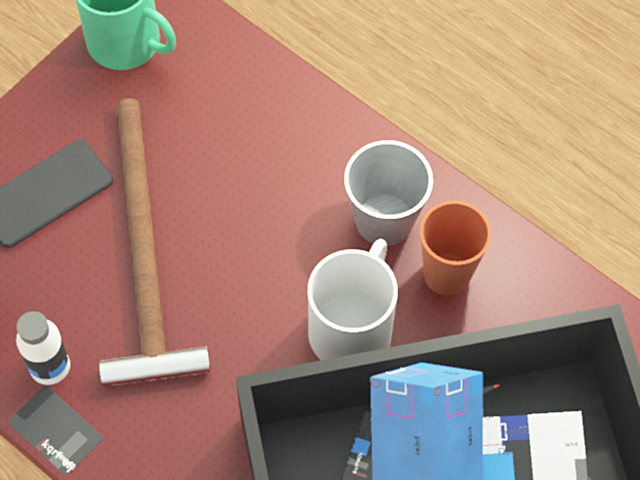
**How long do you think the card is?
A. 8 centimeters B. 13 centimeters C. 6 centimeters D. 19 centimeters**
A.

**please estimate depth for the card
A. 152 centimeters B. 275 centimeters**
A.

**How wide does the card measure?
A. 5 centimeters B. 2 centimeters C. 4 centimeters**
A.

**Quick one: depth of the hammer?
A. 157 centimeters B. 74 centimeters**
A.

